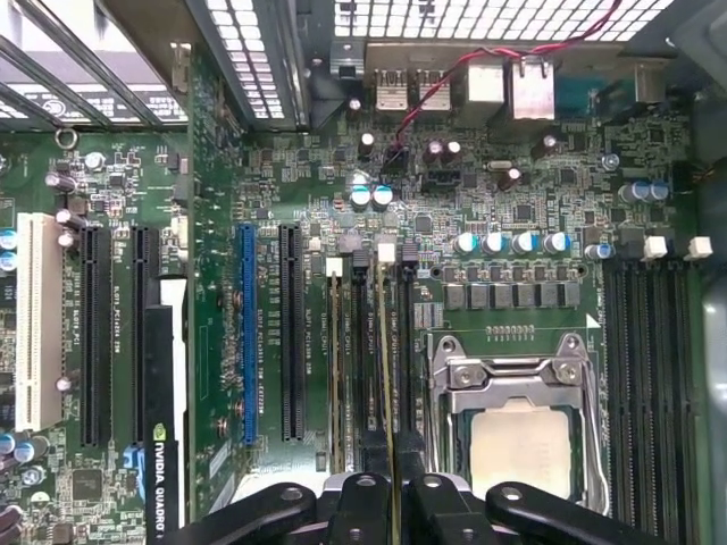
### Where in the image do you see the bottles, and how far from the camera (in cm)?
Not in frame.

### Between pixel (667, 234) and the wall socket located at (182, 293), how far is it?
No wall socket in this image.

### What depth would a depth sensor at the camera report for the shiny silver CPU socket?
19.0 cm.

